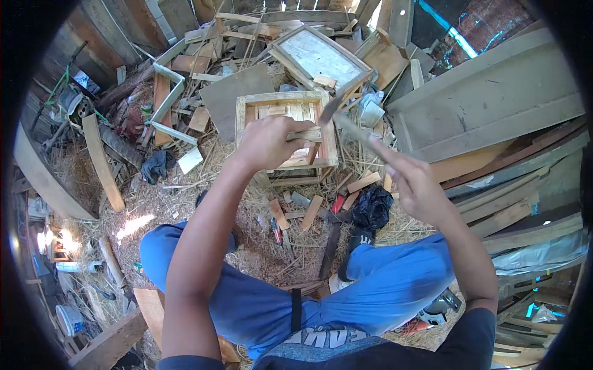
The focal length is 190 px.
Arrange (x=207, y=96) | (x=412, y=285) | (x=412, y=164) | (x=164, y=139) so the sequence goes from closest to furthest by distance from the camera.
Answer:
1. (x=412, y=164)
2. (x=412, y=285)
3. (x=207, y=96)
4. (x=164, y=139)

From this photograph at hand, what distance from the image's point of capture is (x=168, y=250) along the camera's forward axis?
0.870ft

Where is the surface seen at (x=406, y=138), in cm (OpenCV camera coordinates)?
(51.8, -22.6, 77.9)

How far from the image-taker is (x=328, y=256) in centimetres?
73.1

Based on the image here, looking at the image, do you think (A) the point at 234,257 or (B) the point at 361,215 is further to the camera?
(A) the point at 234,257

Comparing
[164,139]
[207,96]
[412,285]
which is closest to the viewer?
[412,285]

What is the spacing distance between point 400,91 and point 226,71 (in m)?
0.958

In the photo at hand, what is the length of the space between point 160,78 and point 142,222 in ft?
2.585

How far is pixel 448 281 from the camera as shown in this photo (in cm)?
30.0

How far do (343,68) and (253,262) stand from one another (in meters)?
0.851

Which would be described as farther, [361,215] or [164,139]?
[164,139]

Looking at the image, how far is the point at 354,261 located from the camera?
2.166 ft

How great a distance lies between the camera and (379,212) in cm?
73.4

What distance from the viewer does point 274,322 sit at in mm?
359

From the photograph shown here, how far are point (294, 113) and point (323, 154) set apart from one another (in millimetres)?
165

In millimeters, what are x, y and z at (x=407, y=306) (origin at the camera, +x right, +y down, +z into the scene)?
(264, 292, 331)

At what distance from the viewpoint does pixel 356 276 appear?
24.06 inches

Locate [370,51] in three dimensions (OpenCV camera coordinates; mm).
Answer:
(371, -693, 748)

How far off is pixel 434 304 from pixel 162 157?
56.19 inches

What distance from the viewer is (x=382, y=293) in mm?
385

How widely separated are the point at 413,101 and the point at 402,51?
0.248 m

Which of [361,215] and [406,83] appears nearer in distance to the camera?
[361,215]

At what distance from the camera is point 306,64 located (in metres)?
0.624
